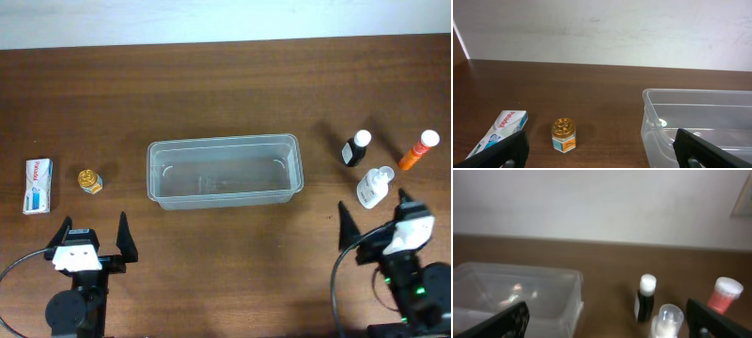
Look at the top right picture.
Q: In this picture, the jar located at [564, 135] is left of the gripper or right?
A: Left, I think.
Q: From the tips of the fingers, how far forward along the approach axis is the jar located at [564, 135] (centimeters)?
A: Estimated 11.7 cm.
